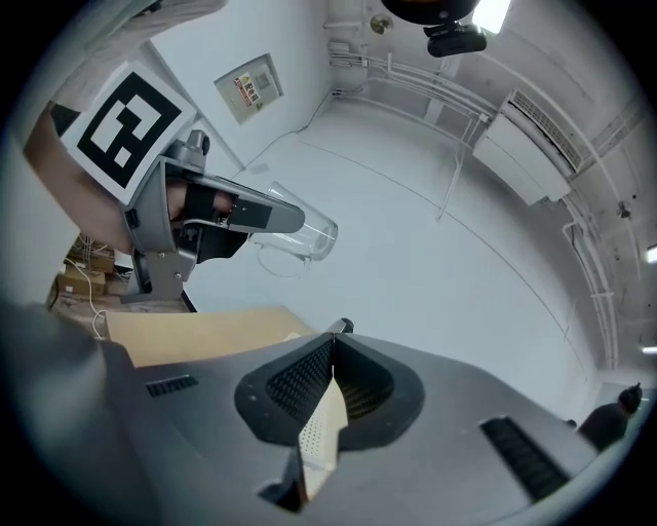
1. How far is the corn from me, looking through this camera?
no corn visible
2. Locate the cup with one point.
(301,233)
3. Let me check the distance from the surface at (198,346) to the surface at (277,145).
70.0 inches
